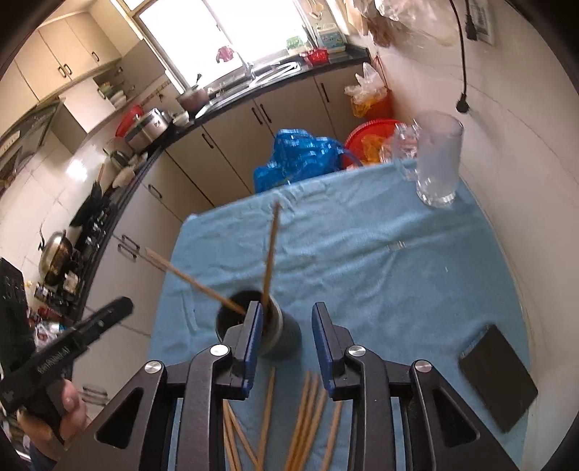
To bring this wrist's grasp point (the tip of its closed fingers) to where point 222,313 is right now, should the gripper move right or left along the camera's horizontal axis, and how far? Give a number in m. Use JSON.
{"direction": "left", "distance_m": 0.080}

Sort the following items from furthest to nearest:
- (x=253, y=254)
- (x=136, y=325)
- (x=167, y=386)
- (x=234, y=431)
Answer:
(x=136, y=325) > (x=253, y=254) > (x=234, y=431) > (x=167, y=386)

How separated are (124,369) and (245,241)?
3.078 feet

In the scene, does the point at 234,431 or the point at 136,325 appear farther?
the point at 136,325

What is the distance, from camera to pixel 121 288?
86.1 cm

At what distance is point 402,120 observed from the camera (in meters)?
0.80

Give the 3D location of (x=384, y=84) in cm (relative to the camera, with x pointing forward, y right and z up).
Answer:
(79.0, 49.2, 81.6)

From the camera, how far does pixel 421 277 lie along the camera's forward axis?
28.1 cm

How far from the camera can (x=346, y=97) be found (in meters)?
1.02

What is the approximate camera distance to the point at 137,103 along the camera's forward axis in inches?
51.98

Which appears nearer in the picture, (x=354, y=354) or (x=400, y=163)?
(x=354, y=354)

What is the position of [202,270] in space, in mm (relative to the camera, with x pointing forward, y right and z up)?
(464, -182, -44)

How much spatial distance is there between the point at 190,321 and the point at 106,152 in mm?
1787

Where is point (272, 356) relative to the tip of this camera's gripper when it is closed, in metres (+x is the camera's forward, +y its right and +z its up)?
(0.154, -0.019, -0.111)

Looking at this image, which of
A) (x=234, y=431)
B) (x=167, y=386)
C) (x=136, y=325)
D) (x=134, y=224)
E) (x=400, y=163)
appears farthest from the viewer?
(x=134, y=224)

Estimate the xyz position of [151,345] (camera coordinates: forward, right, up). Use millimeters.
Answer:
(405, -306, -217)

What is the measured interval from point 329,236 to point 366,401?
34.4 centimetres

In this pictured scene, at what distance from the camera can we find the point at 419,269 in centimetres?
28.8

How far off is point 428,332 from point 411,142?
0.30 m

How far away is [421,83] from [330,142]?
408 mm

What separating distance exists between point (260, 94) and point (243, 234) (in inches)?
39.79

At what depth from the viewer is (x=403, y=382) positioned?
0.06m

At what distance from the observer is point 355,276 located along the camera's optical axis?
1.067 ft

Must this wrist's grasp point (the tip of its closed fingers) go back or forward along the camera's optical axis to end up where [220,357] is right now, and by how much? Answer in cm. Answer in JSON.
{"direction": "back", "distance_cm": 5.5}

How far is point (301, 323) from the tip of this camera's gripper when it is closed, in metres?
0.20

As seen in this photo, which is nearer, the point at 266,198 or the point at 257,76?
the point at 266,198

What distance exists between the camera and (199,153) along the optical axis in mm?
1345
